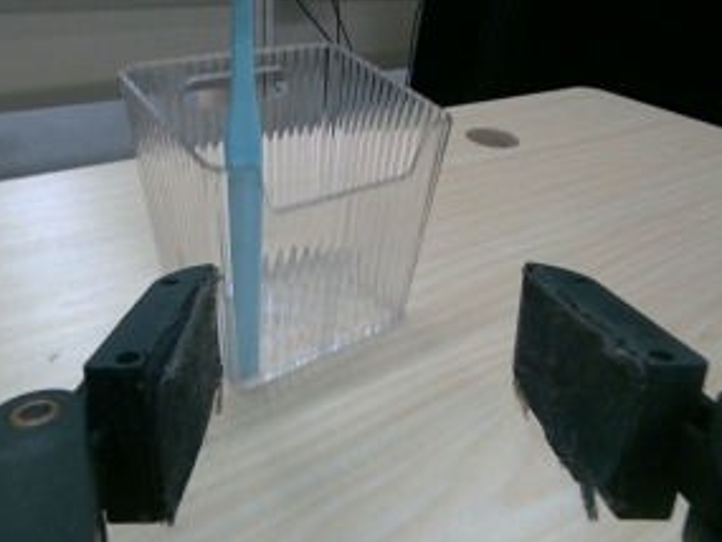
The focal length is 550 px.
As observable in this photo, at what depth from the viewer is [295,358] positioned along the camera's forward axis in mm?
243

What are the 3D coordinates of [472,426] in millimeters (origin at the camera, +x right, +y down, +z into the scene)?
(45, 64, 229)

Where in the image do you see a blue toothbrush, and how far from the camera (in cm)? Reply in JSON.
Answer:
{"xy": [244, 198], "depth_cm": 17.9}

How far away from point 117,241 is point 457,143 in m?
0.306

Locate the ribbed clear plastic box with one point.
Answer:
(297,198)

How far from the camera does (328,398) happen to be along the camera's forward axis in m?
0.234

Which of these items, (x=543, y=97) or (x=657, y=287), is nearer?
(x=657, y=287)

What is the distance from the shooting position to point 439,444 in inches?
8.67

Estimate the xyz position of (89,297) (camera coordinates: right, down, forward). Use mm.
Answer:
(-139, 14, 274)

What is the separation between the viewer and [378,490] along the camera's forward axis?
20.0 centimetres

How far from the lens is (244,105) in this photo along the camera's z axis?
0.165 meters

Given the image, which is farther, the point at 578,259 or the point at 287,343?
the point at 578,259

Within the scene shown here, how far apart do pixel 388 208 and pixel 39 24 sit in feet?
4.745

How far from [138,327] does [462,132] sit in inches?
19.08

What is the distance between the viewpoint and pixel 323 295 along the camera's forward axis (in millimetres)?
230

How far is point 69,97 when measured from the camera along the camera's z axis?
141.8cm

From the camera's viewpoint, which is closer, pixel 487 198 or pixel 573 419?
pixel 573 419

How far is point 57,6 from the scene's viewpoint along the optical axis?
1.285 m

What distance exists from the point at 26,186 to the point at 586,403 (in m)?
0.398
